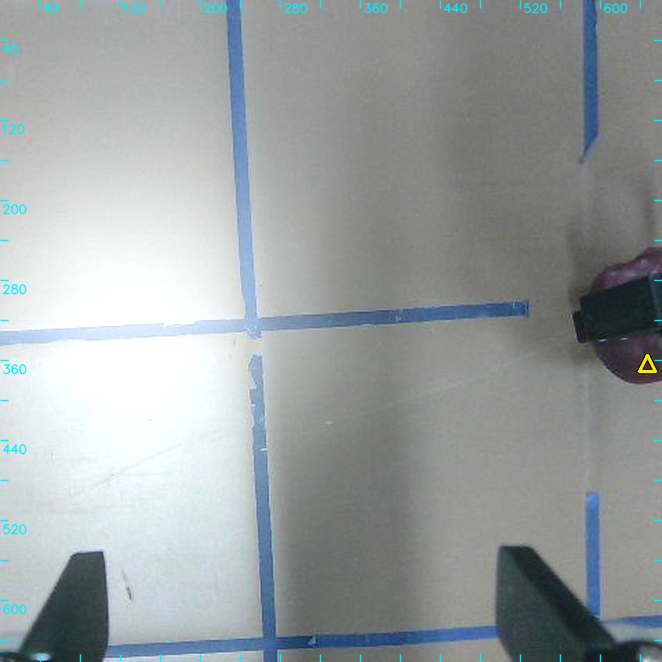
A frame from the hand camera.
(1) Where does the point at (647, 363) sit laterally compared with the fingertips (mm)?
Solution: 234 right
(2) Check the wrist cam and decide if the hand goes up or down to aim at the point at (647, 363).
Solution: up
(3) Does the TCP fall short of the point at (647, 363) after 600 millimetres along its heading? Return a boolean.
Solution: false
